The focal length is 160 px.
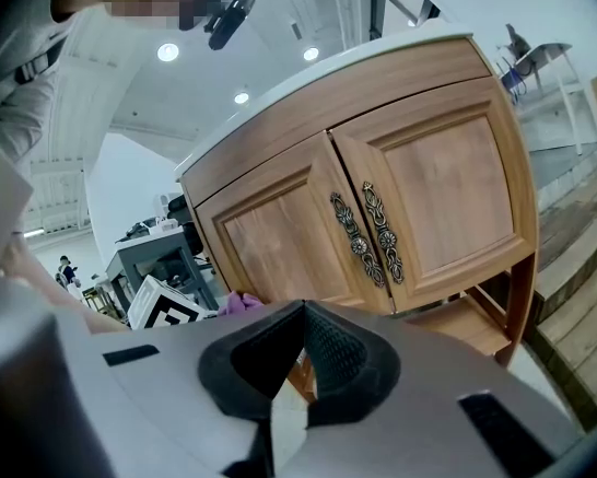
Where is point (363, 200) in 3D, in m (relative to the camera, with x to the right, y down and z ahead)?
(0.082, -0.047, 0.194)

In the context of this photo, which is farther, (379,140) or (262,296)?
(262,296)

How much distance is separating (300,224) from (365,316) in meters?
0.173

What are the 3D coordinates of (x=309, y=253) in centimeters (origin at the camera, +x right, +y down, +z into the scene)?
(1.7, 2.2, 24.8)

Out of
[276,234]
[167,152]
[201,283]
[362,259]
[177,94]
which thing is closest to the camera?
[362,259]

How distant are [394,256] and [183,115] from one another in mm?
6579

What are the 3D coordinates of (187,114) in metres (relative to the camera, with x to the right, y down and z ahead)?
(-3.669, -3.904, 3.903)

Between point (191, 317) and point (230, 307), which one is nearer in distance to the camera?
point (191, 317)

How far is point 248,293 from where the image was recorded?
307 millimetres

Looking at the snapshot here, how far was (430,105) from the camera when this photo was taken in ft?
0.423

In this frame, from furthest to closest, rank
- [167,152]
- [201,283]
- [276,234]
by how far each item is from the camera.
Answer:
[167,152] → [201,283] → [276,234]

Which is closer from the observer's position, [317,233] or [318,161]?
[318,161]

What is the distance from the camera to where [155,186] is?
9.861 ft

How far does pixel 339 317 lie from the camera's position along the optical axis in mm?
84

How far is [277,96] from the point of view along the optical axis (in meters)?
0.185

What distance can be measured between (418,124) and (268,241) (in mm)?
270

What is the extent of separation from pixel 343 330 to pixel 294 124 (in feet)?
0.766

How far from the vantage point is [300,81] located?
0.168 m

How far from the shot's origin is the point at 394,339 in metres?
0.060

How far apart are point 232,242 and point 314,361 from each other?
0.814ft

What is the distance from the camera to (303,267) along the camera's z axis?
25.9cm

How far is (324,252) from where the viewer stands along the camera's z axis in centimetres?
24.0

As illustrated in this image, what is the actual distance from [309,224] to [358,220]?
6.9 cm
